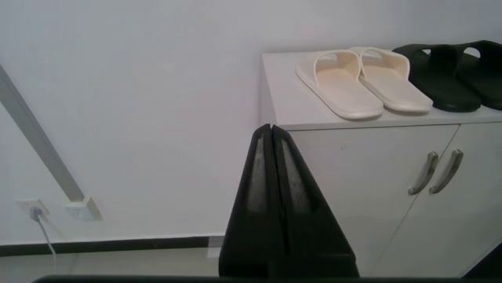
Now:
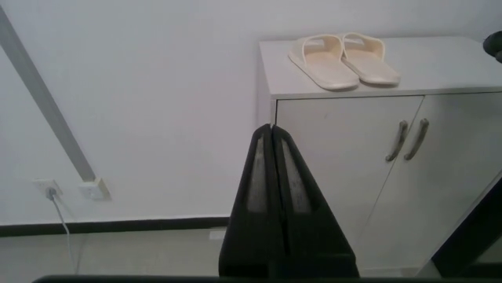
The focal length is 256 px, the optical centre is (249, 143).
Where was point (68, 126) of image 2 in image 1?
[51, 143]
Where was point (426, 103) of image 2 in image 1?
[461, 132]
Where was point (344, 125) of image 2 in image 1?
[363, 158]
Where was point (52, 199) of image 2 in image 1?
[37, 219]
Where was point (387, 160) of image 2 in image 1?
[410, 194]
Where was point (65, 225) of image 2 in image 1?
[51, 245]
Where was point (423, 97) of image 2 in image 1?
[459, 125]
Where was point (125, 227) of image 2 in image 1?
[118, 247]
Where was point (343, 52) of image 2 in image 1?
[361, 70]
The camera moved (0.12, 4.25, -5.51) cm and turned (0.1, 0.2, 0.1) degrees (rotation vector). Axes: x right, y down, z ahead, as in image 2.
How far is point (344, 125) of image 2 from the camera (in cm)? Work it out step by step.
In image 1: (363, 158)
Lens distortion: small
Corrected for the turn = (363, 158) rotated by (-0.1, -0.2, -0.1) degrees = (362, 158)
Disparity in y = 158 − 125 = 33 px
Pixels from centre = 158 − 143 = 15 px
Depth = (focal length × move down − pixels from centre × move ahead) ÷ disparity = (256 × 4.25 − 15 × (-5.51)) ÷ 33 = (1088 − (-82.65)) ÷ 33 = 1170.65 ÷ 33 = 35.5 cm
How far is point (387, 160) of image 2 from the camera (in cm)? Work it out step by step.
In image 1: (410, 194)
Lens distortion: small
Corrected for the turn = (410, 194) rotated by (-0.1, -0.2, -0.1) degrees = (409, 194)
Disparity in y = 194 − 160 = 34 px
Pixels from centre = 194 − 143 = 51 px
Depth = (focal length × move down − pixels from centre × move ahead) ÷ disparity = (256 × 4.25 − 51 × (-5.51)) ÷ 34 = (1088 − (-281.01)) ÷ 34 = 1369.01 ÷ 34 = 40.3 cm
